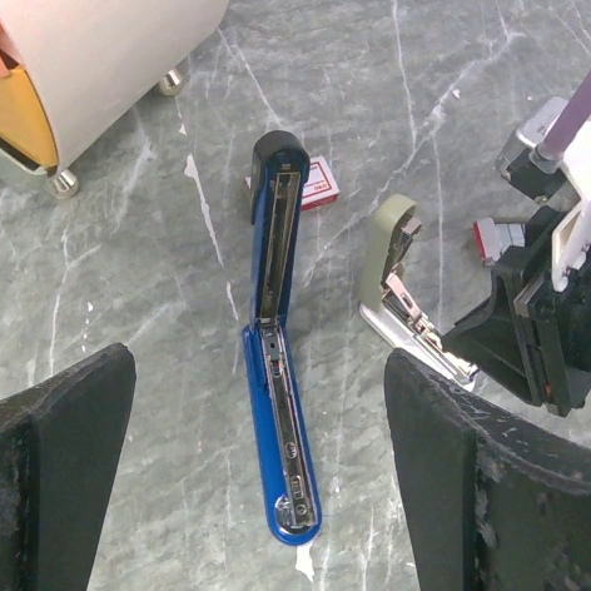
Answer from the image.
Relative to my fingers, the stapler at 388,308 is on my right.
In the gripper's forward direction, the gap from the tips to the stapler at 388,308 measures 161 mm.
